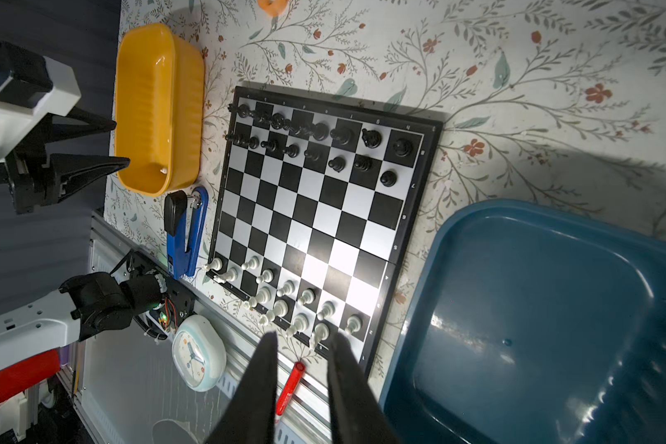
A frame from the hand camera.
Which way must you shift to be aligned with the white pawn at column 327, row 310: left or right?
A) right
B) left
A)
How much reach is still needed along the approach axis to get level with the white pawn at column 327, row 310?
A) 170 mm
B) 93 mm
A)
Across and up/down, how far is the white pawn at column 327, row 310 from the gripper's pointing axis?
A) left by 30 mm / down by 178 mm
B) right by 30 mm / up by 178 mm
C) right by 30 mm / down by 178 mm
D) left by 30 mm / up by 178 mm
C)
